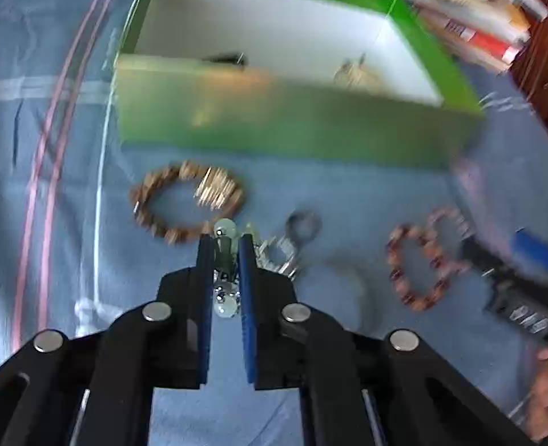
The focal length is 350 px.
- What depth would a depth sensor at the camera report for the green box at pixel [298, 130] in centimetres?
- 22.9 centimeters
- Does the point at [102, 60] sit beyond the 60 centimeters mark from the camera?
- nope
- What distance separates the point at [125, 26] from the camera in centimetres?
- 17.4 centimeters
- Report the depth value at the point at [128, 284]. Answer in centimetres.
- 18.3 centimeters
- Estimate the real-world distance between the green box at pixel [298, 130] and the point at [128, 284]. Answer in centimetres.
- 14.5 centimeters
